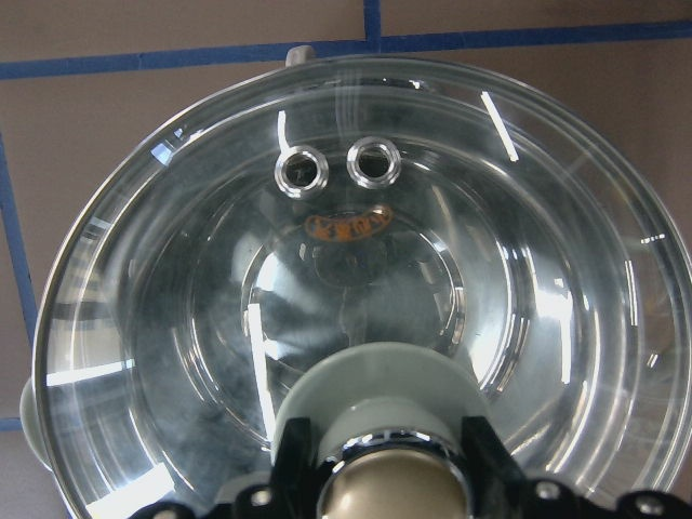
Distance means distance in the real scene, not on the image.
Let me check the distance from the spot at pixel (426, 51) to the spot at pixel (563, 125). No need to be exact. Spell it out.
Six inches
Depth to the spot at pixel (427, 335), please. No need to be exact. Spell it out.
Eleven inches
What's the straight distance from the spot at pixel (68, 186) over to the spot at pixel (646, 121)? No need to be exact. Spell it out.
Fifteen inches
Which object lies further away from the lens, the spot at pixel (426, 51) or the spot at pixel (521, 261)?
The spot at pixel (426, 51)
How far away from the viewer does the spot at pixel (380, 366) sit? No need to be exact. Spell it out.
Six inches
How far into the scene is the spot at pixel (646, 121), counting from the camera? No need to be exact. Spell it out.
Twelve inches
